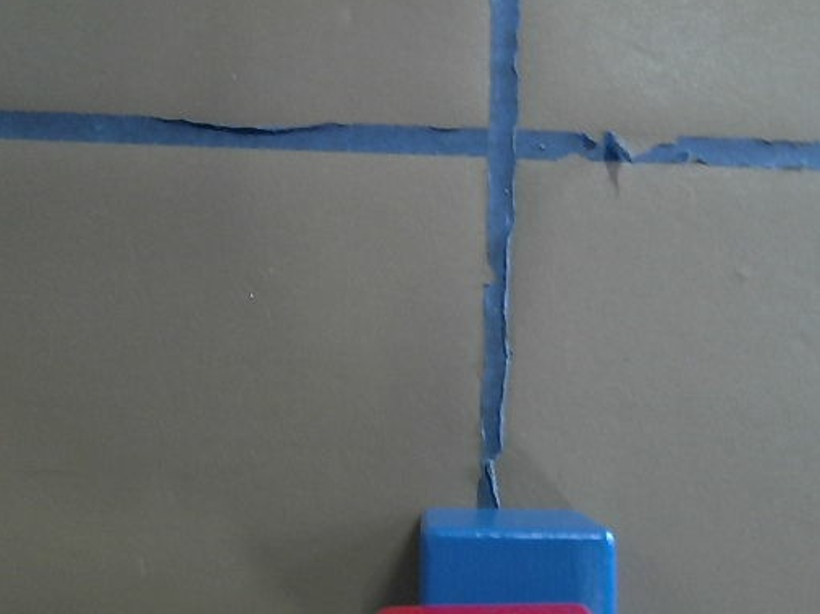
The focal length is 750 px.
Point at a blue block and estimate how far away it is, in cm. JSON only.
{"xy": [482, 556], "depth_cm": 19.1}
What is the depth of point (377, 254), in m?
0.25
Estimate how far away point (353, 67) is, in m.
0.25
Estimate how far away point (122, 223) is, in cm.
24.9
